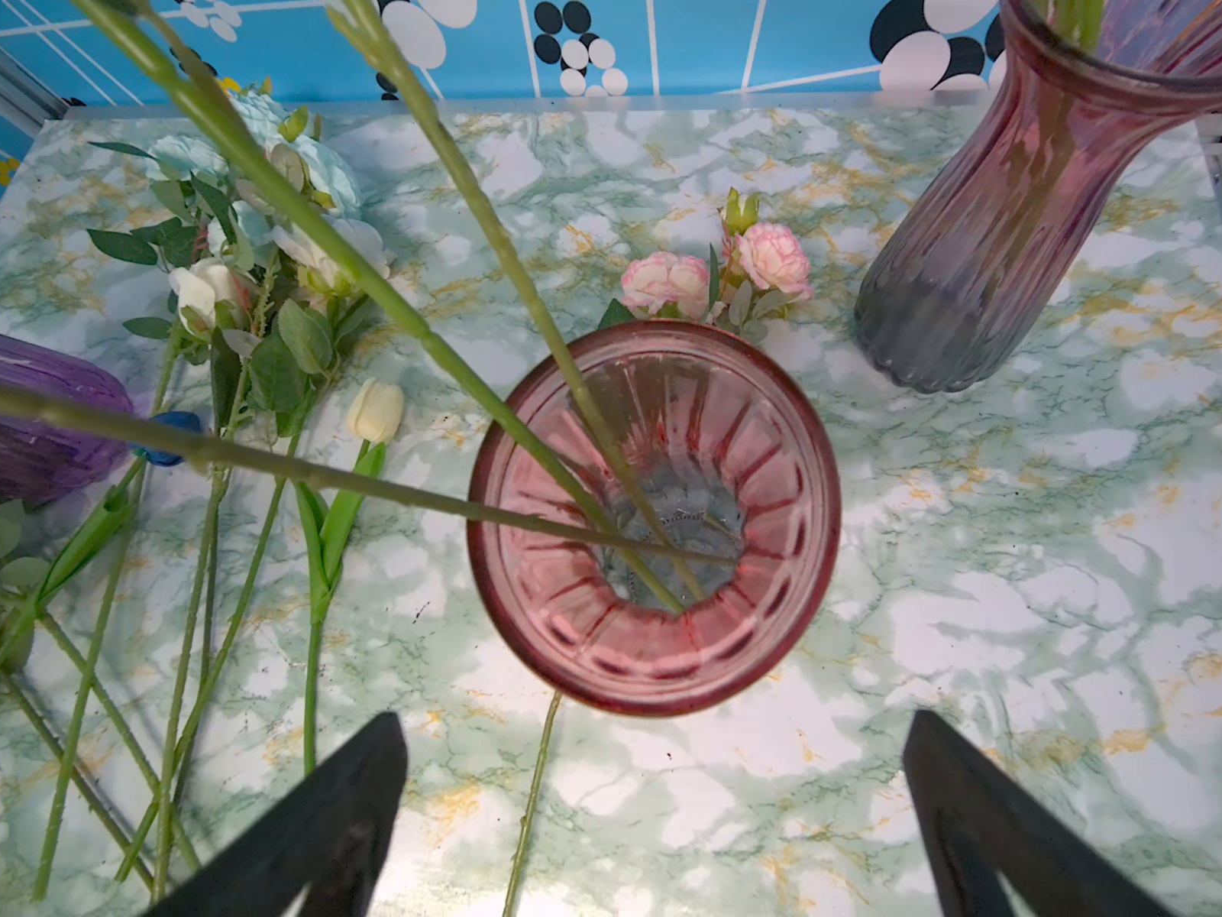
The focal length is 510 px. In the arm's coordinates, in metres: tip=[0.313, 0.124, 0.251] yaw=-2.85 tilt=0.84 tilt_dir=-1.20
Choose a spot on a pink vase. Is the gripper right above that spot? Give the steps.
Pink vase: at (593, 648)
Going straight down, the gripper lands at: (654, 723)
Gap right in the picture ~ -0.016 m
Gap up in the picture ~ 0.015 m
Picture right, in the arm's axes = (cos(yaw), sin(yaw)) = (cos(-2.85), sin(-2.85)) = (-0.958, -0.287)
Picture up, in the arm's axes = (-sin(yaw), cos(yaw)) = (0.287, -0.958)
Move = gap right * picture right + gap up * picture up = -0.016 * (-0.958, -0.287) + 0.015 * (0.287, -0.958) = (0.020, -0.010) m
Goal = tip + move = (0.313, 0.124) + (0.020, -0.010) = (0.333, 0.114) m
Distance to move = sqrt(0.020**2 + (-0.010)**2) = 0.022 m
Lined up (within 0.02 m)? 0.022 >= 0.02, so no
